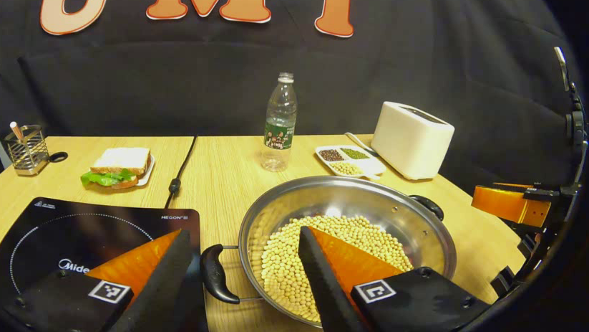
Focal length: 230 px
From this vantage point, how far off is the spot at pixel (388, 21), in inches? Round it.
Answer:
26
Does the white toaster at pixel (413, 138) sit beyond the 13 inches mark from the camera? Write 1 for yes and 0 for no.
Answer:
1
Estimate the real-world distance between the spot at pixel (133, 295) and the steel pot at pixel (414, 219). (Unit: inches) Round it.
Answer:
13
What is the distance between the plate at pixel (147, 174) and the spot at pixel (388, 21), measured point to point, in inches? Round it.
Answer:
38
